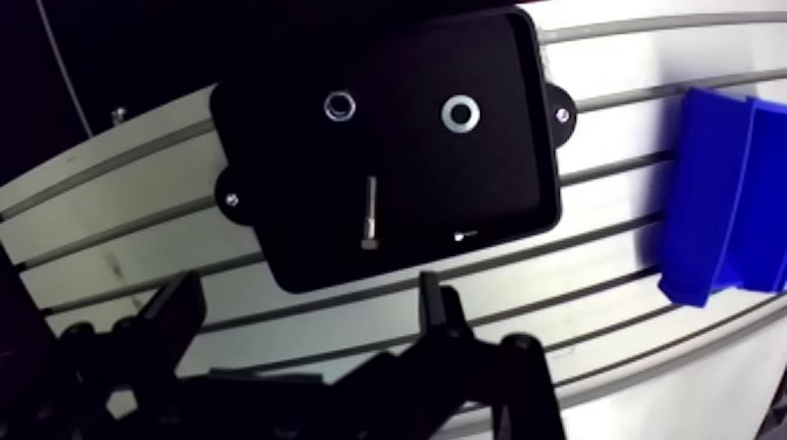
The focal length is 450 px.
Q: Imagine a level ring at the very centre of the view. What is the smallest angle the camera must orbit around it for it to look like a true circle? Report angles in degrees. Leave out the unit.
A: 24
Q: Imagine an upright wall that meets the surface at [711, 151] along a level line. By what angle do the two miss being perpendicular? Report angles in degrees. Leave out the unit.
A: 89
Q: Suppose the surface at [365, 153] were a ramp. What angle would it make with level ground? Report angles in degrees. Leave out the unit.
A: 1
